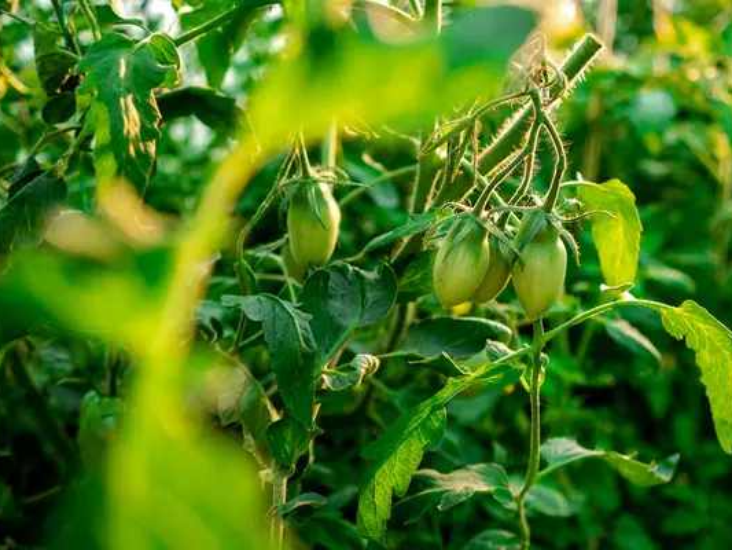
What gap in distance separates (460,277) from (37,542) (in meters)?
0.47

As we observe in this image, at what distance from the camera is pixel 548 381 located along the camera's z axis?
3.04 ft

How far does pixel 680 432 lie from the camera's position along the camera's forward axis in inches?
54.1

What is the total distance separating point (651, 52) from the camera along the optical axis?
5.23 feet

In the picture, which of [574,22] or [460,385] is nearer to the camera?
[460,385]

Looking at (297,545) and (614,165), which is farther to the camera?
(614,165)

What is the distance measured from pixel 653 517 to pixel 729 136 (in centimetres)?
68

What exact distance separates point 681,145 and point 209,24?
56.7 inches

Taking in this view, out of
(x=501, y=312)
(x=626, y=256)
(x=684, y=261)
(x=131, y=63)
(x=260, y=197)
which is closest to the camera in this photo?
(x=131, y=63)

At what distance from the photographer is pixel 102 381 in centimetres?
81

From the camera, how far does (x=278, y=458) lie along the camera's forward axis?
558 millimetres

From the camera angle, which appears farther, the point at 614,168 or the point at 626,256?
the point at 614,168

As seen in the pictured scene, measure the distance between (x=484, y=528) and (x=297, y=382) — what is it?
22.0 inches

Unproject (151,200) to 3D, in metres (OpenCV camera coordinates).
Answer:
(-0.30, -0.10, 1.10)

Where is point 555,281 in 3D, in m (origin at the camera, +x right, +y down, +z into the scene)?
(0.14, 0.00, 0.58)

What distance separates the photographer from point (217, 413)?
0.62 metres

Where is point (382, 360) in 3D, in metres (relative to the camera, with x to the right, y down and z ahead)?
(0.02, 0.09, 0.78)

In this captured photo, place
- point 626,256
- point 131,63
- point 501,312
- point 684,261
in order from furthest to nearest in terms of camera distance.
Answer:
1. point 684,261
2. point 501,312
3. point 626,256
4. point 131,63

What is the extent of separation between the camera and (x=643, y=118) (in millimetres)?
1299

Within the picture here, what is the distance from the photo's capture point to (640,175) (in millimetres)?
1741

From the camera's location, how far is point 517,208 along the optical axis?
22.6 inches

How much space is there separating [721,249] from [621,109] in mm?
356

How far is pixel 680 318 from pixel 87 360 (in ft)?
1.94
